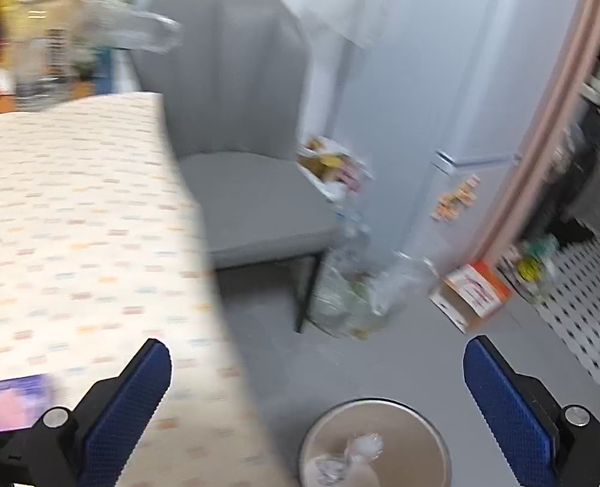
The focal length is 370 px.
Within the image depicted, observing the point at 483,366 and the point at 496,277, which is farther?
the point at 496,277

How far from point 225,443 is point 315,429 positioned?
371 mm

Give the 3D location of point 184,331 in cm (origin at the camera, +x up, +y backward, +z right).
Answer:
(-6.1, -24.3, -8.1)

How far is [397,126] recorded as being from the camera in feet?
3.469

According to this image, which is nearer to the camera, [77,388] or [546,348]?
[77,388]

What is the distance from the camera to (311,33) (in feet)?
3.476

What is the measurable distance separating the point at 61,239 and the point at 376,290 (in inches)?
34.53

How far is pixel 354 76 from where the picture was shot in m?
1.144

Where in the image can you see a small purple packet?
(8, 402)

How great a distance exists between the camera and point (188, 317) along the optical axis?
25.3cm

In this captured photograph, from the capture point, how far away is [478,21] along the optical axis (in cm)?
71.1

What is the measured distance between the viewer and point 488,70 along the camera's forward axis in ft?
2.436

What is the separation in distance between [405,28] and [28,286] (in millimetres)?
1073

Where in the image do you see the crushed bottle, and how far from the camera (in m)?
[330, 471], 0.644 m

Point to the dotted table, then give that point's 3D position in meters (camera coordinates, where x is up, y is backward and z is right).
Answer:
[88,213], at (0.028, -0.310, -0.202)

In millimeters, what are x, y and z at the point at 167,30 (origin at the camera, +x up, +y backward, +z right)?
(367, -531, -234)

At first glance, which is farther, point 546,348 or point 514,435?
point 546,348

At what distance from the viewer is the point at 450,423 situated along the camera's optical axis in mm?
960

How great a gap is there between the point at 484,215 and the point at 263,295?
857mm

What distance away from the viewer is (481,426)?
37.68 inches
